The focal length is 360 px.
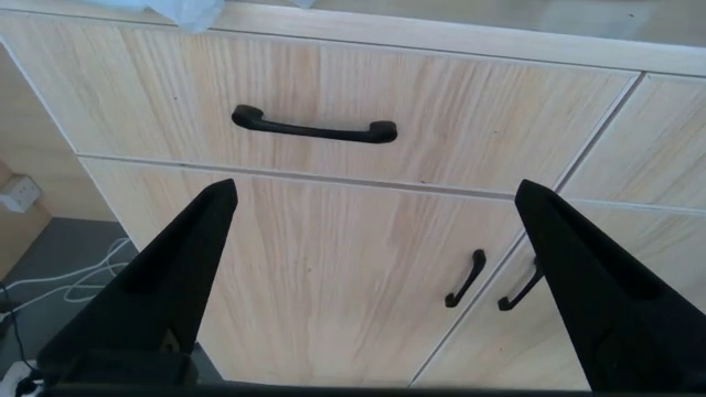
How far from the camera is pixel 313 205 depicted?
1.117 feet

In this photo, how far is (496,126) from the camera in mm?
259

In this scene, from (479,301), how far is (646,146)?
0.265m

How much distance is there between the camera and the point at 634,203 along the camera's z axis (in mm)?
314

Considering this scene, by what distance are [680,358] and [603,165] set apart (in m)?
0.261

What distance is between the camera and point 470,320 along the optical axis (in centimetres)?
51.5

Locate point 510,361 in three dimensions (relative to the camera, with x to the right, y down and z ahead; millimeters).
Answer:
(272, 267, 640)

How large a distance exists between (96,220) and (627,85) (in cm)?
145.6

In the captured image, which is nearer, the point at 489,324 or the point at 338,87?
the point at 338,87

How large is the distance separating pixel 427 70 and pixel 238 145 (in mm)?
155

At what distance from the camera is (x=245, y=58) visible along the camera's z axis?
0.762 feet

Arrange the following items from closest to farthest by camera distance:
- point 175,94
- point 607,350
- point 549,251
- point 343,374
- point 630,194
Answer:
point 607,350
point 549,251
point 175,94
point 630,194
point 343,374

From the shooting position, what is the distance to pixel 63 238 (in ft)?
3.877

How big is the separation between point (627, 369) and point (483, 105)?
200mm

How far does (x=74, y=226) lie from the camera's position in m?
1.208

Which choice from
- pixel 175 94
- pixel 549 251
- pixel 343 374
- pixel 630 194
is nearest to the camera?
pixel 549 251

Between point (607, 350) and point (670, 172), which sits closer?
point (607, 350)

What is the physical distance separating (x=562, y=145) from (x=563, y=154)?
10mm

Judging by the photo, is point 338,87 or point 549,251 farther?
point 338,87

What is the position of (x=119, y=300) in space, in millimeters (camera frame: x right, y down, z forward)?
(-49, 19, 76)

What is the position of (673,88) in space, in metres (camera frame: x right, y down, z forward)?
(0.202, -0.077, 0.231)

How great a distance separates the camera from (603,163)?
281 millimetres

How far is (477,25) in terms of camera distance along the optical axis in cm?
20.5
